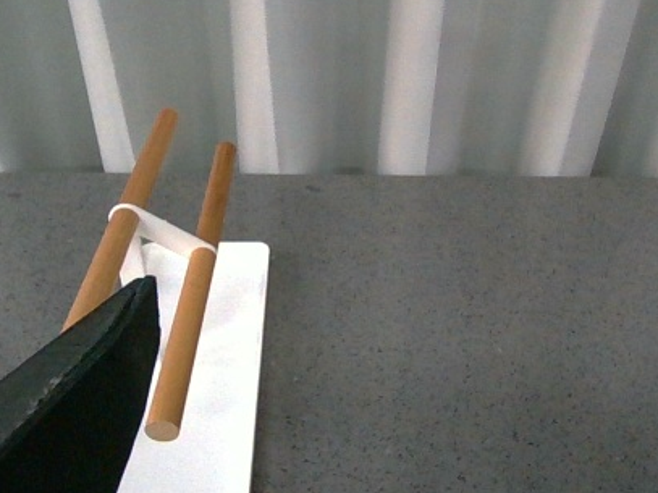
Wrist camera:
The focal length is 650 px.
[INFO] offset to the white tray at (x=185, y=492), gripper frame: 10.6 centimetres to the left, 27.0 centimetres down, 14.5 centimetres forward
